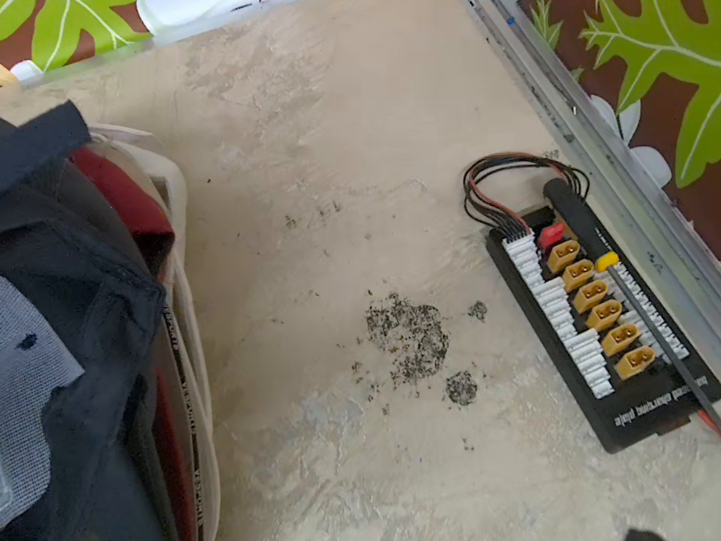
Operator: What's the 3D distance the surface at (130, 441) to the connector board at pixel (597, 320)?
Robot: roughly 9.7 inches
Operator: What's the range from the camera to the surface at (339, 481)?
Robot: roughly 11.6 inches
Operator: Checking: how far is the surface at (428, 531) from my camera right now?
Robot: roughly 11.0 inches
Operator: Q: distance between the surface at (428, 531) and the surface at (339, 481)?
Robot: roughly 2.1 inches
